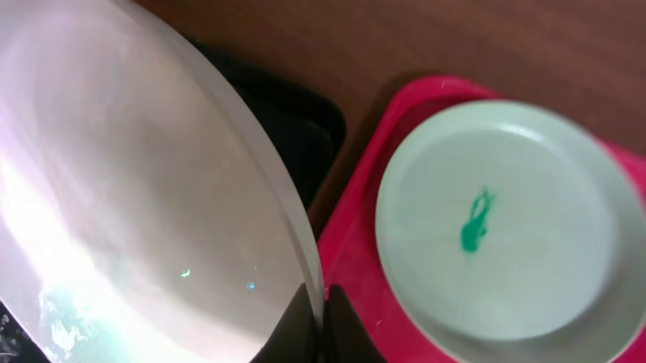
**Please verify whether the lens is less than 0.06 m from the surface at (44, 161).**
No.

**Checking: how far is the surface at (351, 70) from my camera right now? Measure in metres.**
0.272 m.

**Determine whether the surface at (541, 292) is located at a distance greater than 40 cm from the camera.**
No.

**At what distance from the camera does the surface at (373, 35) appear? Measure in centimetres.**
28.3 cm.

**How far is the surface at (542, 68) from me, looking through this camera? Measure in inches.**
11.1 in.

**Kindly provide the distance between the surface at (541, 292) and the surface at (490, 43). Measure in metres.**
0.208 m.

